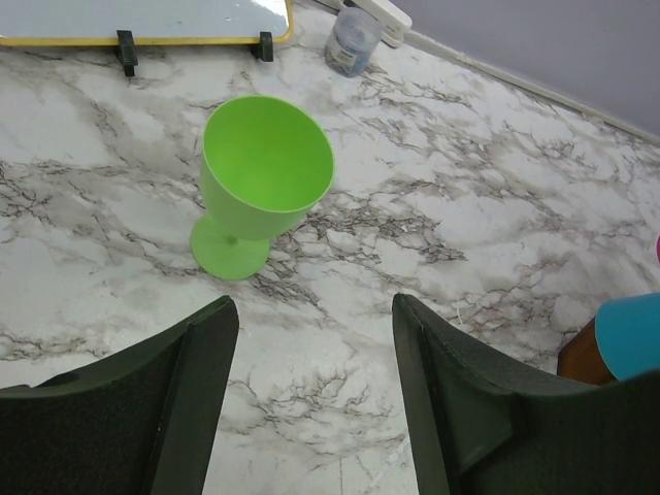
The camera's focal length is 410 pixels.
Input: Depth to the spot at pixel <266, 264>, please.
[1] 39.8 cm [2] 20.8 cm
Output: 1
Input: what depth is the spot at pixel <110, 33> at
[1] 383.9 cm [2] 177.7 cm [3] 38.1 cm [4] 82.3 cm
Output: 3
Input: distance camera the spot at pixel <89, 124>
[1] 23.8 cm [2] 37.8 cm [3] 15.0 cm [4] 60.0 cm
Output: 2
Input: Pick the nearer of the spot at pixel <311, 304> and the spot at pixel <595, 256>.
[1] the spot at pixel <595, 256> [2] the spot at pixel <311, 304>
Output: 2
Input: Depth of the spot at pixel <358, 100> from the viewer?
[1] 51.7 cm [2] 137.6 cm [3] 224.4 cm [4] 84.4 cm
Output: 1
